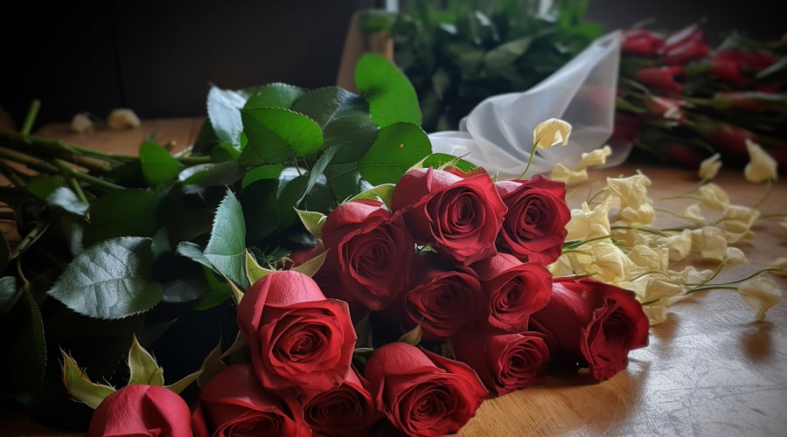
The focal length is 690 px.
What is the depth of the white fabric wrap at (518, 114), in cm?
99.2
